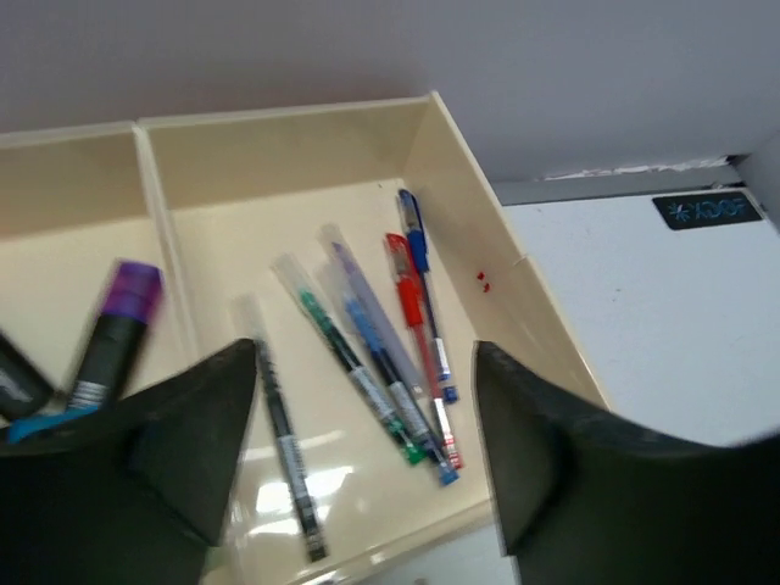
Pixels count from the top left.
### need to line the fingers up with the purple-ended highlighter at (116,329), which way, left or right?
Left.

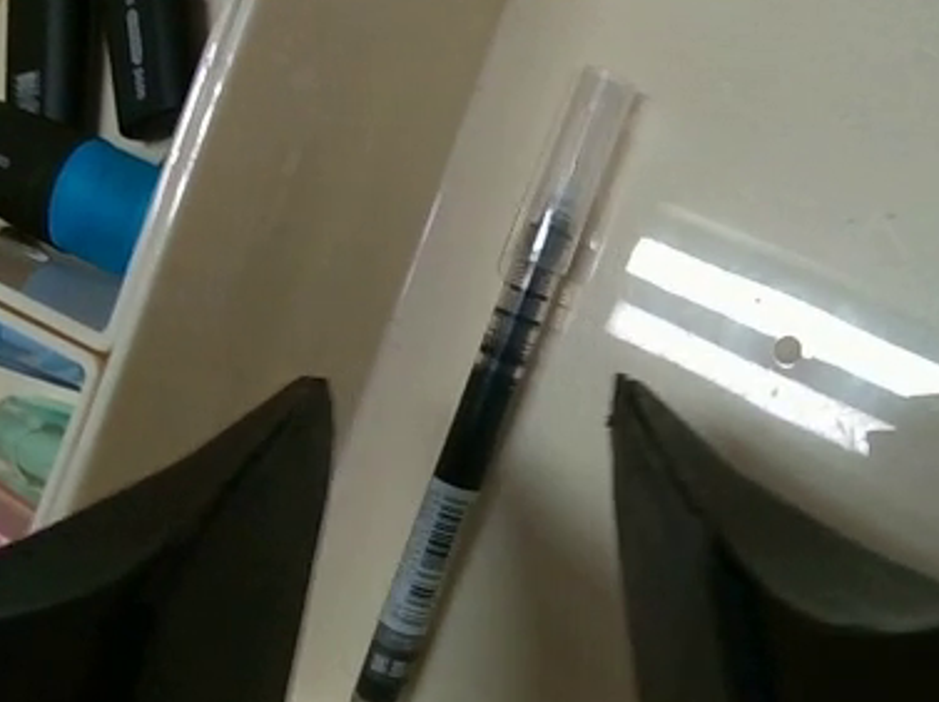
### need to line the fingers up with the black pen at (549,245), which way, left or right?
Right.

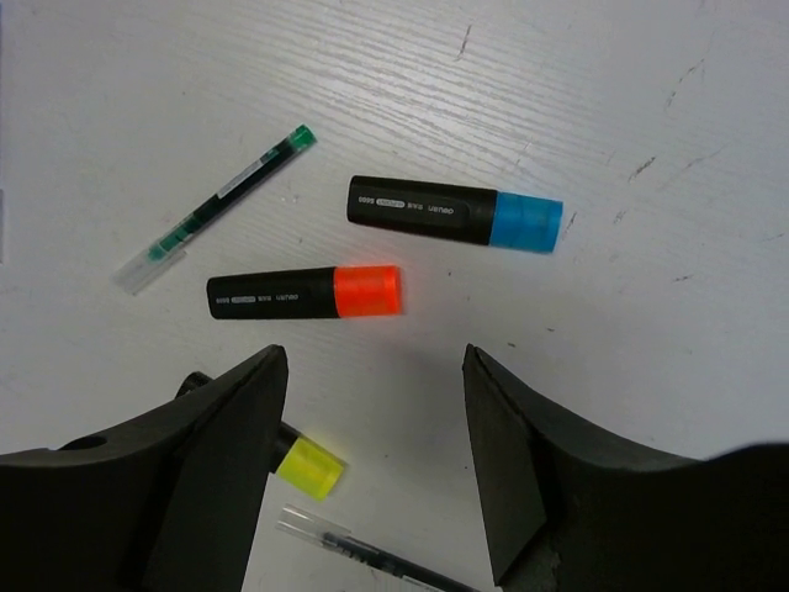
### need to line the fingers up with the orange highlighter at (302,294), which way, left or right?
Left.

